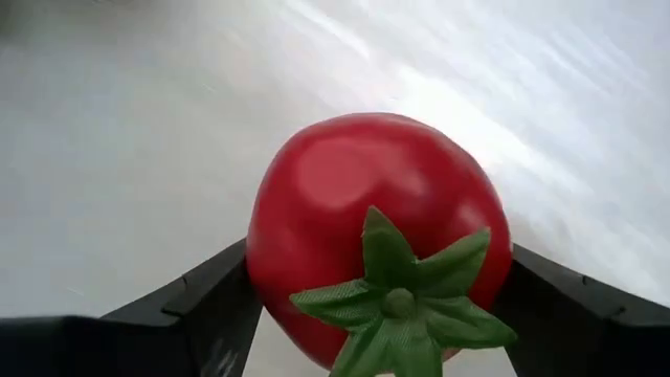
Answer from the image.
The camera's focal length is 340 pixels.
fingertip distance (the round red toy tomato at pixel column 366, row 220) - 1.7 inches.
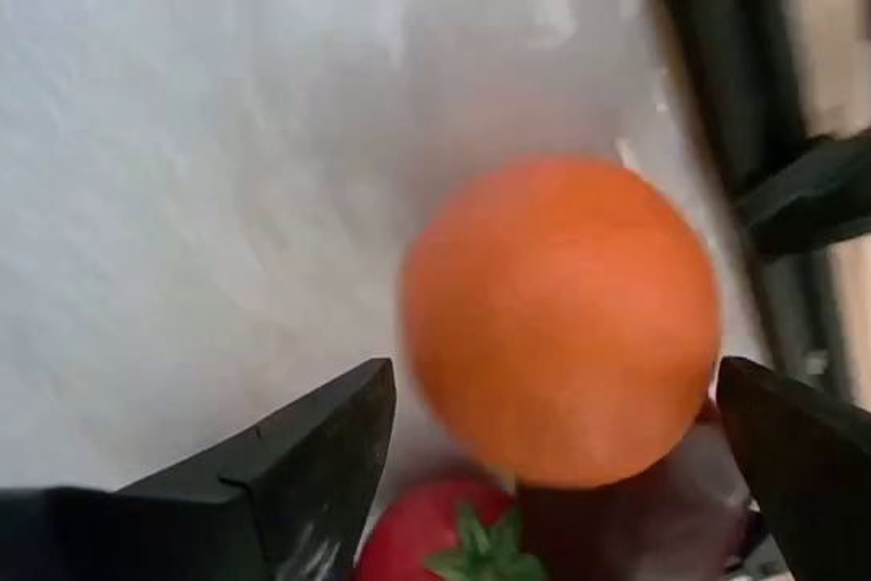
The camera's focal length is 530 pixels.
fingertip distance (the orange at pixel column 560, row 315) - 0.8 inches.
